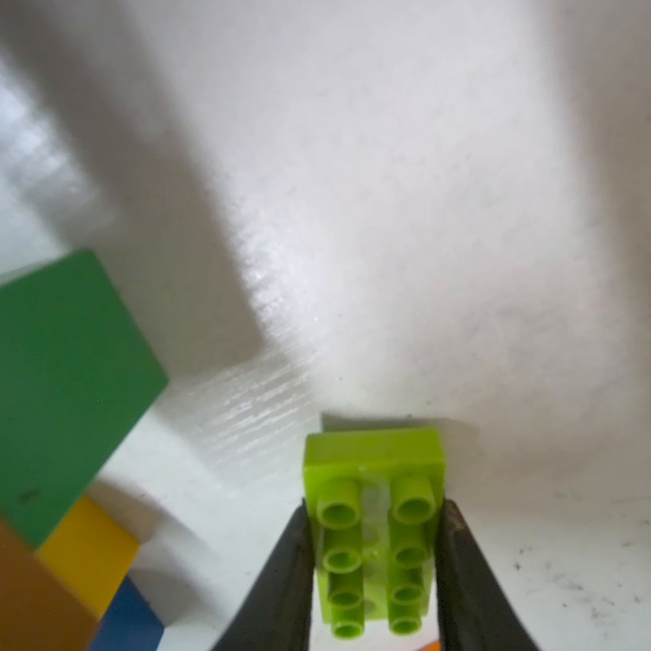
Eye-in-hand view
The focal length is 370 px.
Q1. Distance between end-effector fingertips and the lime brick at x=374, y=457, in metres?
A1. Distance is 0.023m.

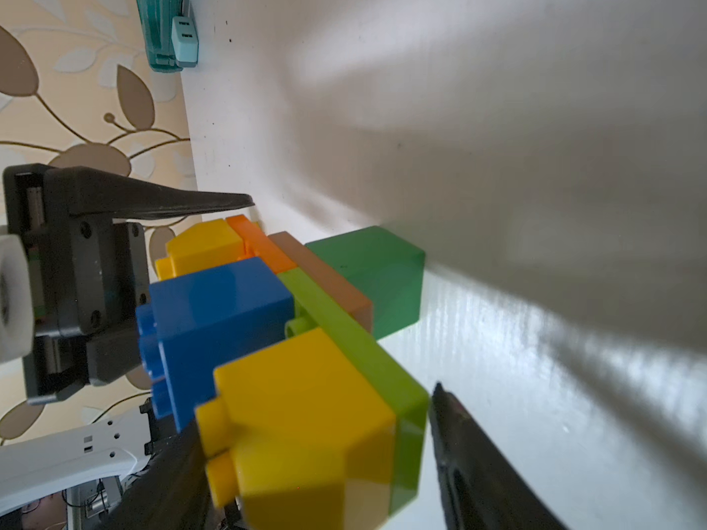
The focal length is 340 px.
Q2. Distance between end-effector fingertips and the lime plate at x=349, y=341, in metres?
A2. Distance is 0.026m.

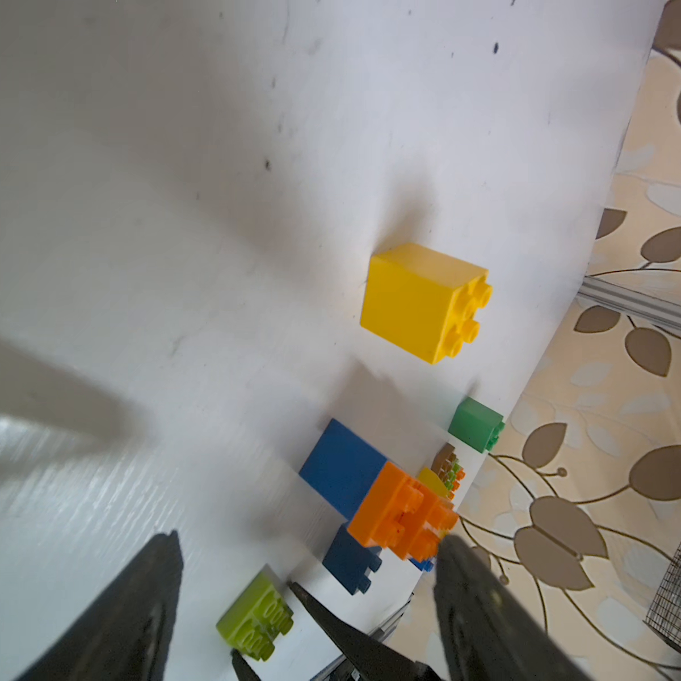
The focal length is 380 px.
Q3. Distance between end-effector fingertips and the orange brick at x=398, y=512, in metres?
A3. Distance is 0.086m.

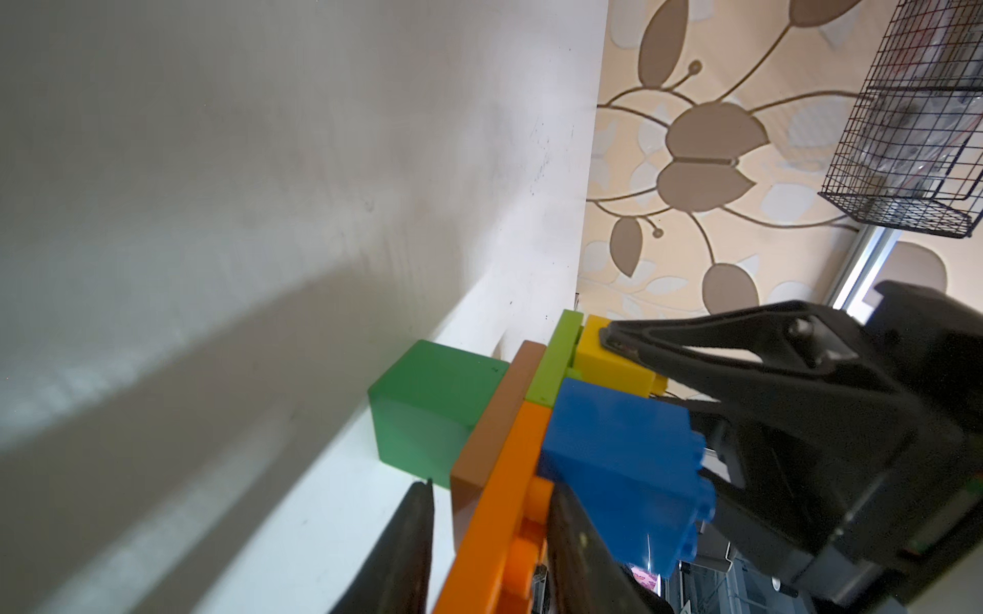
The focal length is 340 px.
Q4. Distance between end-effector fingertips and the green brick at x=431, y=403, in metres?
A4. Distance is 0.032m.

